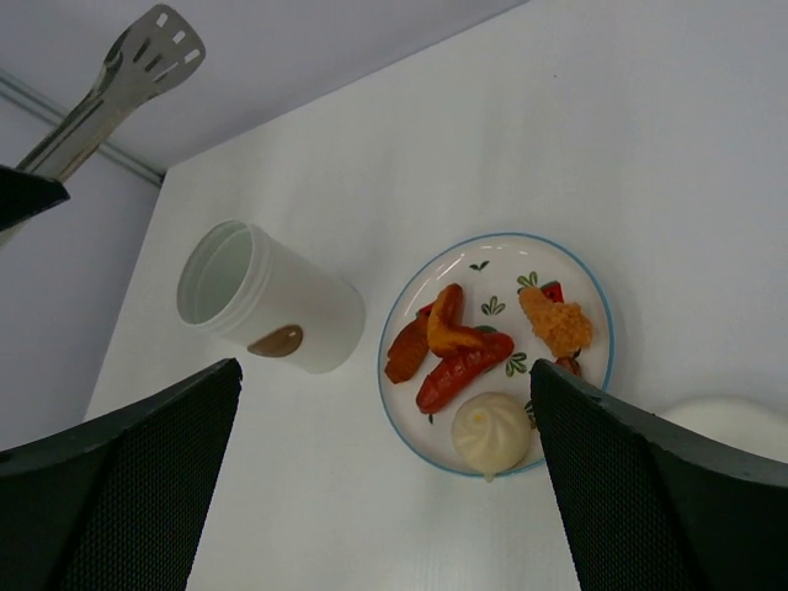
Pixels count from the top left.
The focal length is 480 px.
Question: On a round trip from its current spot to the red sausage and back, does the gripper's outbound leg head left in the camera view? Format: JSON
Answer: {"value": "no"}

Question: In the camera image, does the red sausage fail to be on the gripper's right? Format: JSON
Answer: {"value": "no"}

